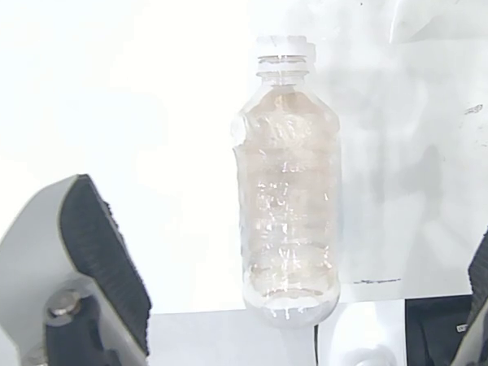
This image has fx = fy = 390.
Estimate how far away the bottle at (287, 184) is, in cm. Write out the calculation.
Actual size ~ 18.0 cm
Edge pixels: (287, 36), (287, 325)
Apparent size = 325 - 36 = 289 px
Depth = focal length * actual size / apparent size = 390 * 18.0 / 289 = 24.3 cm
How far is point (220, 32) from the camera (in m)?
0.255
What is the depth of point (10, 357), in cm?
102.0
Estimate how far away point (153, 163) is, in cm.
28.2
